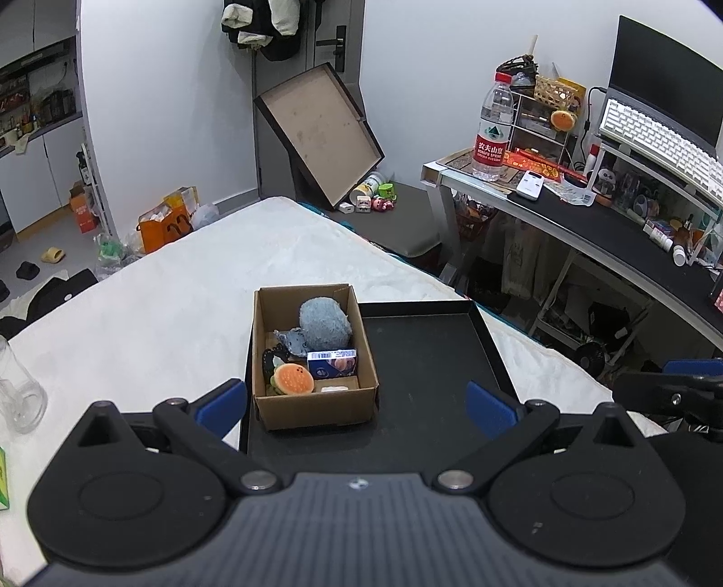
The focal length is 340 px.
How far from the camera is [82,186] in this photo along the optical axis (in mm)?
1514

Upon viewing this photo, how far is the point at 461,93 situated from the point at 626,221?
64.3 cm

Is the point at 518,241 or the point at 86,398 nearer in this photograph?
the point at 86,398

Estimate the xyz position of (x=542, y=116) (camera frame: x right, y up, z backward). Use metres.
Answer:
(0.464, 0.462, -0.657)

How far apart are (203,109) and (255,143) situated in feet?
1.353

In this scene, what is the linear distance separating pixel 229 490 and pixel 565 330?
1.046 meters

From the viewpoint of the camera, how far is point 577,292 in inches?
35.74

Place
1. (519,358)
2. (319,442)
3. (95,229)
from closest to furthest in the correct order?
1. (319,442)
2. (519,358)
3. (95,229)

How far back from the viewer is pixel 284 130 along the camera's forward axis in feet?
2.747

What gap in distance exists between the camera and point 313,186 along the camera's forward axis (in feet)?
3.059

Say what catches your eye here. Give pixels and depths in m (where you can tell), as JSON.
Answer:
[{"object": "desk", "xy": [588, 217], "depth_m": 0.541}, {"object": "black tray", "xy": [429, 357], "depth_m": 0.558}, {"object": "blue-white packet", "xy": [332, 362], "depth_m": 0.480}, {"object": "grey-blue plush", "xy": [324, 324], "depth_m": 0.489}, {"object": "orange burger-like plush", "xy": [294, 378], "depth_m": 0.457}, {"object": "water bottle", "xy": [493, 129]}]

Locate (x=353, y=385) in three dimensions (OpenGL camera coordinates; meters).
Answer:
(-0.005, -0.125, -0.490)

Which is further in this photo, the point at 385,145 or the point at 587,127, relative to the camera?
the point at 385,145

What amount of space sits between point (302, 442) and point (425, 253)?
1.929ft

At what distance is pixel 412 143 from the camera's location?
110.7 cm

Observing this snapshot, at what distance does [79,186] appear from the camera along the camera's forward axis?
4.946ft

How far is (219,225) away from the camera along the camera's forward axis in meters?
0.855

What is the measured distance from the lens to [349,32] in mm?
1003
